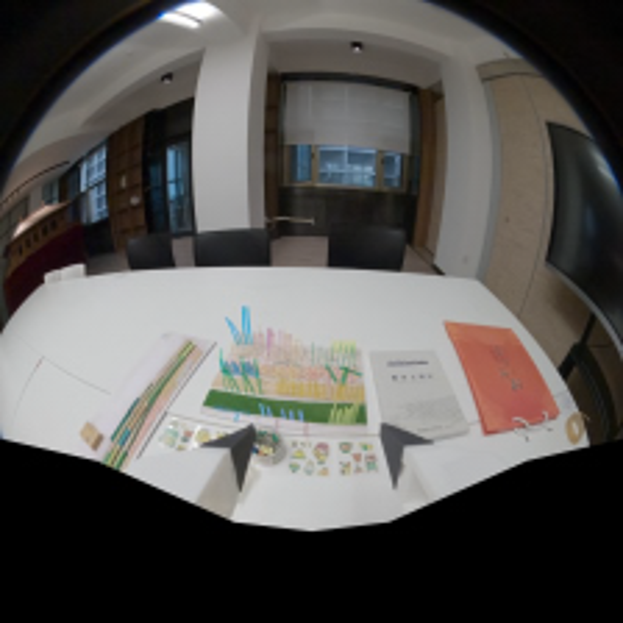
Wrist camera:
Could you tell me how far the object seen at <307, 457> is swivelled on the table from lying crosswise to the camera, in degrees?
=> 5
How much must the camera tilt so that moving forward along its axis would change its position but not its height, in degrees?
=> 31
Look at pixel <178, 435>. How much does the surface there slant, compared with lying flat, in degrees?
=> 1
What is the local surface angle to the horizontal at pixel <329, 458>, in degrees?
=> 1
